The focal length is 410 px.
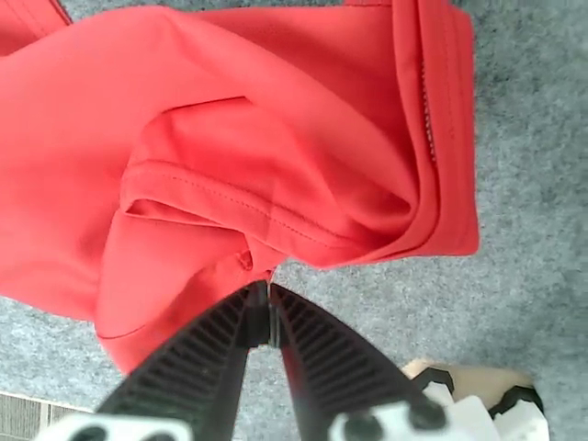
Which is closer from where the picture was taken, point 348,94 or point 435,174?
point 435,174

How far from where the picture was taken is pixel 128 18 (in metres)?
0.14

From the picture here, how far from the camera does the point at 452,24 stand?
0.480ft

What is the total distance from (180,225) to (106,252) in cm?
3.0

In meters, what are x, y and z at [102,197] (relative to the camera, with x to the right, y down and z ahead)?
(-0.081, -0.010, 0.178)

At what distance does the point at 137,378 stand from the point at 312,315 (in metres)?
0.05

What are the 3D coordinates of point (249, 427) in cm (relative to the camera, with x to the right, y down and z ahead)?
(-2.7, 13.0, 26.2)

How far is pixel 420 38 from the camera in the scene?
0.453 feet

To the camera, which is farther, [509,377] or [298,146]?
[509,377]

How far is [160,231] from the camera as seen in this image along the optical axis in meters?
0.16

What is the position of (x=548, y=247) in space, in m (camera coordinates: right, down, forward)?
(0.134, 0.014, 0.217)

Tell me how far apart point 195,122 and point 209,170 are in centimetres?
2.2

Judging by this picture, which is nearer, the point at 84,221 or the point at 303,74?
the point at 303,74

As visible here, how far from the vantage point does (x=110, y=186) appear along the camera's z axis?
179 mm

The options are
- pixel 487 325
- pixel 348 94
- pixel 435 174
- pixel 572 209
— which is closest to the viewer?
pixel 435 174

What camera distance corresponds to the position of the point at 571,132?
0.645 ft

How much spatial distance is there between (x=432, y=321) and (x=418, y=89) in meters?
0.14

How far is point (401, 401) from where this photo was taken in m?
0.08

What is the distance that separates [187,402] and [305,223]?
10.3cm

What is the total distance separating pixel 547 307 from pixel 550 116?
104 millimetres

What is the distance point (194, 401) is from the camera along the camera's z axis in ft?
0.27

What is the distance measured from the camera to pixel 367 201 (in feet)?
0.51

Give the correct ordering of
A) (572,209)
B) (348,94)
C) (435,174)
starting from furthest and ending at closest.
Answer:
(572,209) → (348,94) → (435,174)
